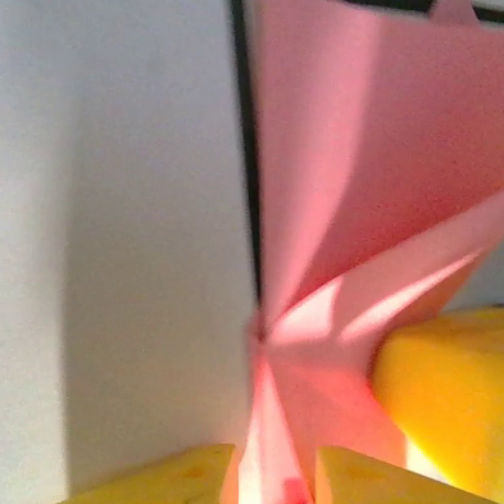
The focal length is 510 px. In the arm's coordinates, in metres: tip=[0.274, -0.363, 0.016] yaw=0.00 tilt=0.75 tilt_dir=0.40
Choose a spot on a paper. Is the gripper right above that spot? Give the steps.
Paper: at (413, 135)
Going straight down, the gripper lands at: (253, 456)
Error right in the picture ≈ 0.042 m
Error up in the picture ≈ 0.063 m
Picture right, in the arm's axes = (cos(yaw), sin(yaw)) = (cos(0.00), sin(0.00)) = (1.000, 0.000)
Picture up, in the arm's axes = (-sin(yaw), cos(yaw)) = (0.000, 1.000)
Move = error right · picture right + error up · picture up = 0.042 · (1.000, 0.000) + 0.063 · (0.000, 1.000) = (0.042, 0.063) m
New position = tip + move = (0.274, -0.363) + (0.042, 0.063) = (0.316, -0.300) m
Distance to move = √(0.042² + 0.063²) = 0.076 m
Lined up (within 0.02 m)? 0.076 ≥ 0.02, so no
